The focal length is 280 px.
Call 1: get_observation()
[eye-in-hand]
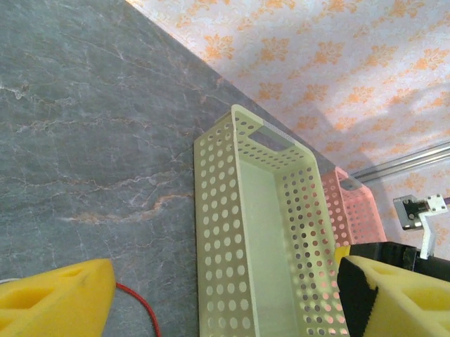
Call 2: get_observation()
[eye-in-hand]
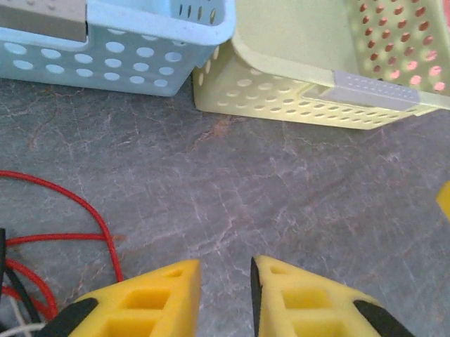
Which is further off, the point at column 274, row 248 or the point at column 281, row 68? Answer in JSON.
{"value": "point at column 274, row 248"}
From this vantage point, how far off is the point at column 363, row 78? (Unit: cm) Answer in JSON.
{"value_cm": 16.5}
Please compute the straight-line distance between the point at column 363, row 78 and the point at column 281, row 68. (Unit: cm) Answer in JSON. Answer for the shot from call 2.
{"value_cm": 5.9}
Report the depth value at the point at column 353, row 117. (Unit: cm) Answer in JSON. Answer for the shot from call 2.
{"value_cm": 23.8}
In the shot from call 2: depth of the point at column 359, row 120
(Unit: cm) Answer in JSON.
{"value_cm": 25.1}
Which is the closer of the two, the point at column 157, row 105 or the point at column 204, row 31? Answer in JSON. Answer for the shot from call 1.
{"value": "point at column 157, row 105"}
